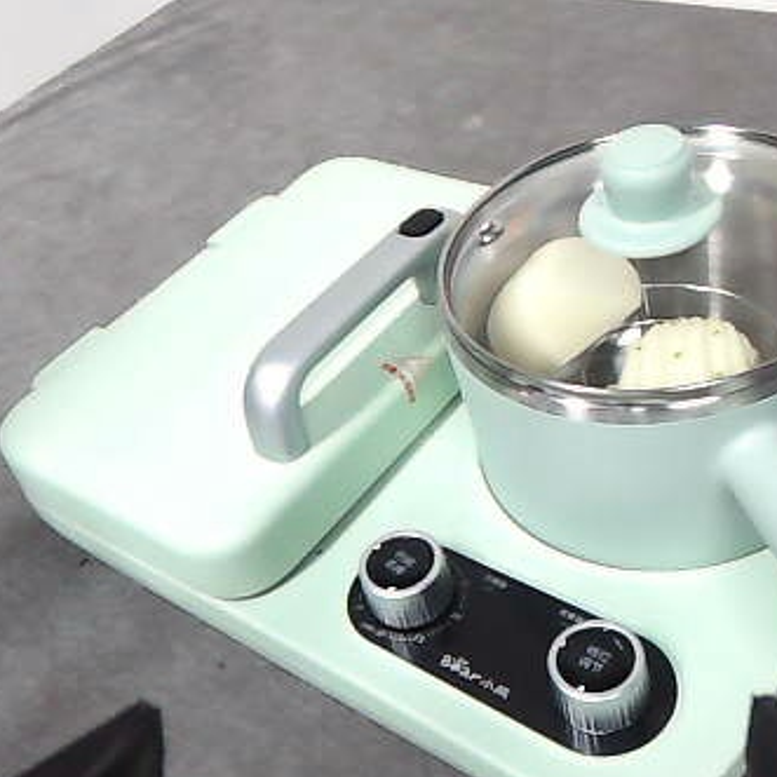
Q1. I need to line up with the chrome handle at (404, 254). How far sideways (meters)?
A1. left: 0.020 meters

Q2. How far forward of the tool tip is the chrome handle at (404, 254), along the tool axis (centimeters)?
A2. 34.4 centimeters

